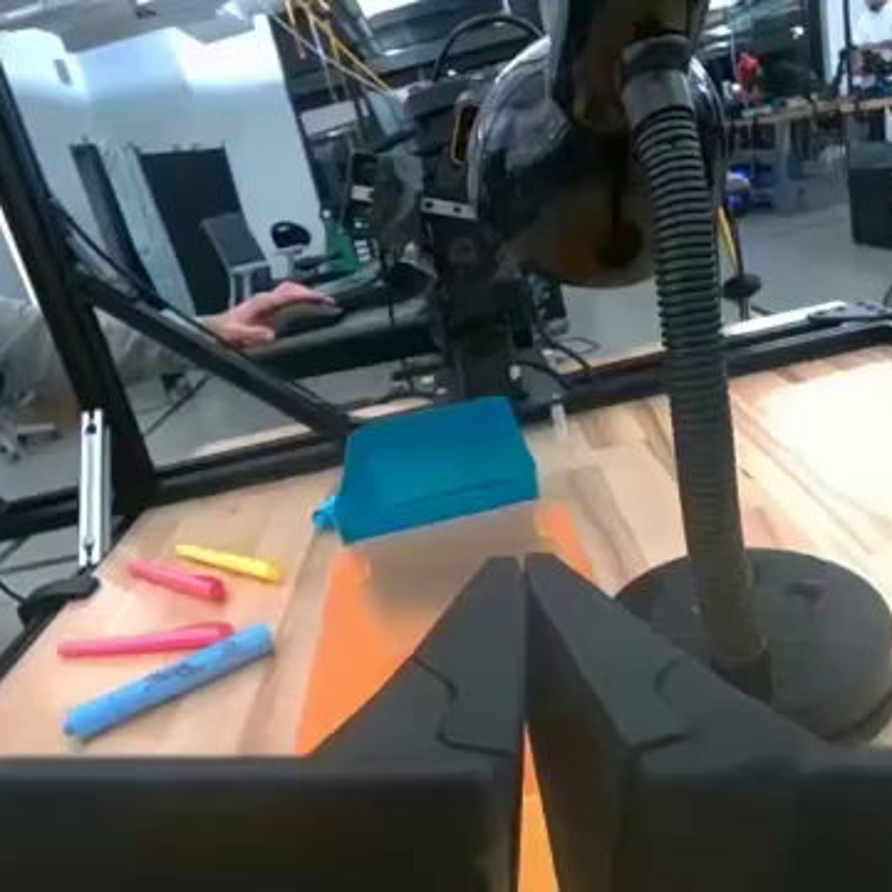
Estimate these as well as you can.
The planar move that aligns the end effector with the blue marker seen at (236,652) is 135 mm to the left and 220 mm down.
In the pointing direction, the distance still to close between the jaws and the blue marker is 304 mm.
